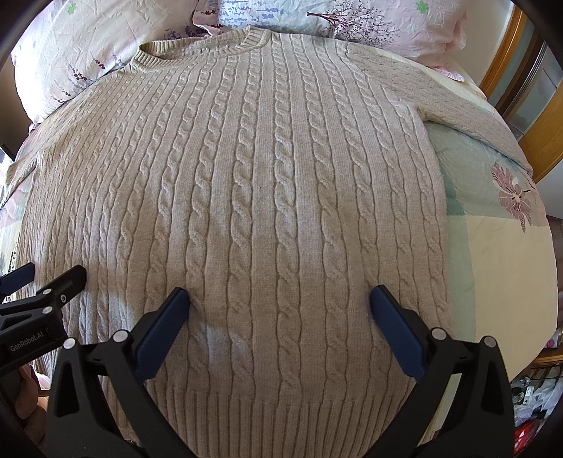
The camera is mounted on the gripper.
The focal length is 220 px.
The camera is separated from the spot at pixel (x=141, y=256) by 11.4 cm.
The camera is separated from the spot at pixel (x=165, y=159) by 14.0 cm.
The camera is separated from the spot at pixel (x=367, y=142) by 15.0 cm.
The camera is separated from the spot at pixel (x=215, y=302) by 10.8 cm.
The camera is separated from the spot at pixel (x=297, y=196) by 13.1 cm.
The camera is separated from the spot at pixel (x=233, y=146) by 14.3 cm.
